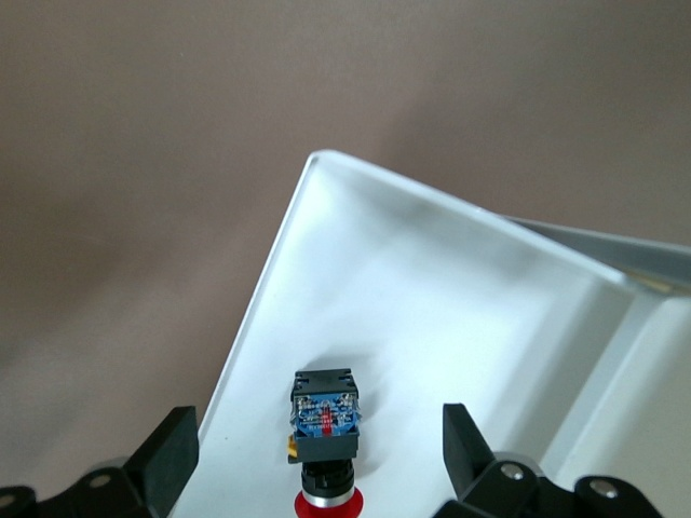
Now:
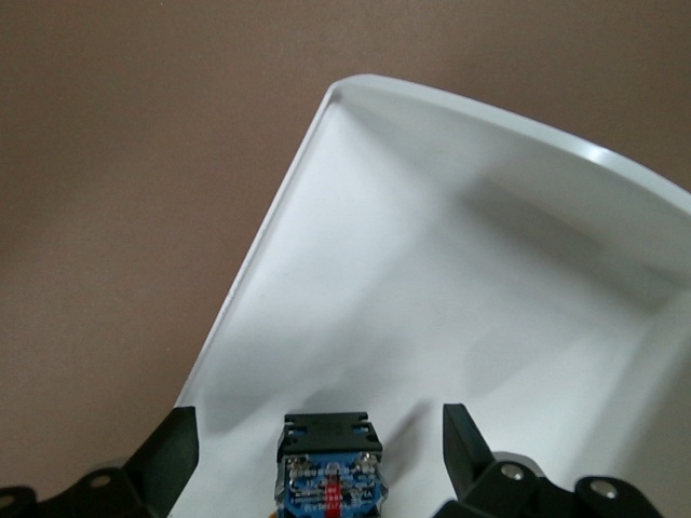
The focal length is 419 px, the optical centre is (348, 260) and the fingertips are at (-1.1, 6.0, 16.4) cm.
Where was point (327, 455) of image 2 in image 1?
[321, 395]
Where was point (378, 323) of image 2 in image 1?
[354, 309]
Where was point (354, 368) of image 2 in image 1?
[340, 340]
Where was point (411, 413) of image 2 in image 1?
[381, 368]
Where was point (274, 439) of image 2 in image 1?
[289, 387]
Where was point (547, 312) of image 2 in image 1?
[474, 297]
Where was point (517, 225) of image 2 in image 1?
[450, 237]
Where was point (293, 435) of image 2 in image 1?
[300, 384]
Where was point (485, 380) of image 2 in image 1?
[432, 344]
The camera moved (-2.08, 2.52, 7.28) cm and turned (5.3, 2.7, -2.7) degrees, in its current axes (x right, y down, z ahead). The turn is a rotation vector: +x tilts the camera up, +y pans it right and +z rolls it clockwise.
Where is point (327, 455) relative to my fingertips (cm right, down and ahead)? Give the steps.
Same point in image 1: (321, 395)
Lens distortion: small
Without the rotation = (321, 395) rotated by (-5.3, -2.7, 2.7) degrees = (292, 438)
Shift in x = 292 - 327 = -35 px
Pixels from centre = 292 - 348 = -56 px
Depth = (focal length × move right - pixels from centre × move ahead) / shift = (419 × (-2.08) - (-56) × 7.28) / (-35) = (-871.52 - (-407.68)) / (-35) = -463.84 / (-35) = 13.3 cm
Right of the camera = (x - centre x) × depth / focal length = (327 - 348) × 13.3 / 419 = -0.7 cm
Down from the camera = (y - centre y) × depth / focal length = (455 - 260) × 13.3 / 419 = 6.2 cm
From the fingertips = (right, down, depth) - fingertips = (-0.7, 6.2, 13.3) - (-1.1, 6.0, 16.4) = (0.4, 0.2, -3.1) cm
Would closing now pinch that exact spot? maybe
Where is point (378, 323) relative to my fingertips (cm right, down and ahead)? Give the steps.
Same point in image 1: (354, 309)
Lens distortion: small
Without the rotation = (354, 309) rotated by (-5.3, -2.7, 2.7) degrees = (331, 349)
Shift in x = 331 - 378 = -47 px
Pixels from centre = 331 - 348 = -17 px
Depth = (focal length × move right - pixels from centre × move ahead) / shift = (419 × (-2.08) - (-17) × 7.28) / (-47) = (-871.52 - (-123.76)) / (-47) = -747.76 / (-47) = 15.9 cm
Right of the camera = (x - centre x) × depth / focal length = (378 - 348) × 15.9 / 419 = 1.1 cm
Down from the camera = (y - centre y) × depth / focal length = (323 - 260) × 15.9 / 419 = 2.4 cm
From the fingertips = (right, down, depth) - fingertips = (1.1, 2.4, 15.9) - (-1.1, 6.0, 16.4) = (2.2, -3.6, -0.5) cm
Would closing now pinch that exact spot? no
